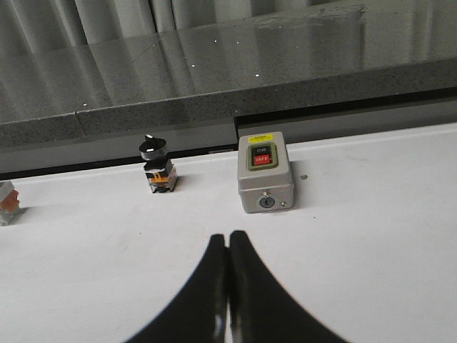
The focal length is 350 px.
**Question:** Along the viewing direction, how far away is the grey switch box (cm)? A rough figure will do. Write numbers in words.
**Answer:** Thirty-seven centimetres.

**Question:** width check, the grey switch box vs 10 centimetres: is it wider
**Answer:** No.

